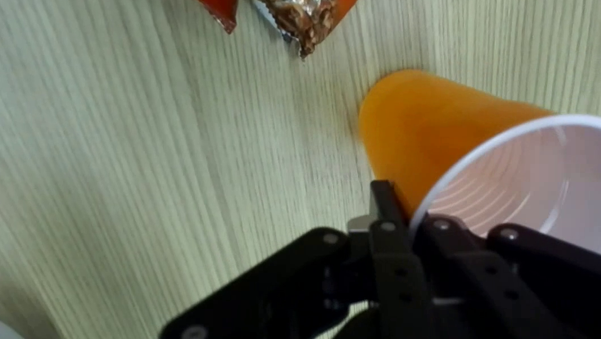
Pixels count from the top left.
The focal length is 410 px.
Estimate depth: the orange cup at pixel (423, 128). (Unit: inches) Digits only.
6.2
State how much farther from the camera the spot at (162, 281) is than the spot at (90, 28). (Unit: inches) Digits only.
2.6
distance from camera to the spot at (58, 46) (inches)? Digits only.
7.8
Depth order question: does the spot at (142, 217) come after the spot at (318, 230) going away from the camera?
Yep.
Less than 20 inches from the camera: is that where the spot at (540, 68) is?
Yep.
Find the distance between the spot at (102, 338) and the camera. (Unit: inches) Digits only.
10.7
